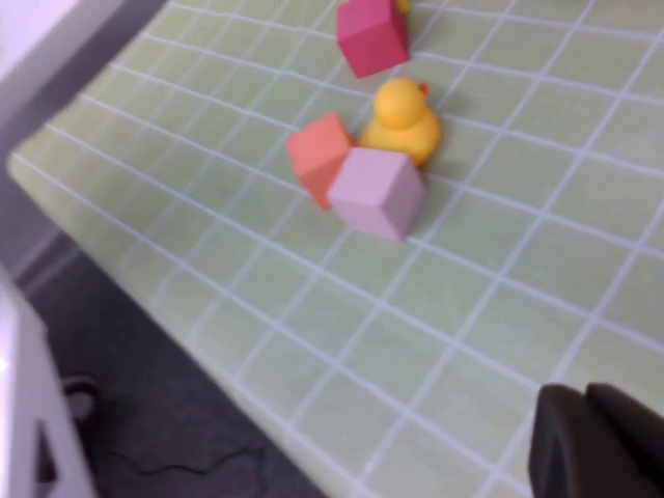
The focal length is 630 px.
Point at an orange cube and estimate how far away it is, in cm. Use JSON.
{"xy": [320, 156], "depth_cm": 36.5}
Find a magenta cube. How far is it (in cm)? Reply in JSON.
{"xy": [370, 36], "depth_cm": 41.5}
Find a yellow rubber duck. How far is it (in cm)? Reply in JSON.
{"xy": [405, 123], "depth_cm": 35.5}
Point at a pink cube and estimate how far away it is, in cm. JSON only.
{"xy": [377, 191], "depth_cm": 32.9}
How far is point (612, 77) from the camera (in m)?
0.35
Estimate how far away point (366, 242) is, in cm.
36.1
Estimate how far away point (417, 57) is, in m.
0.42
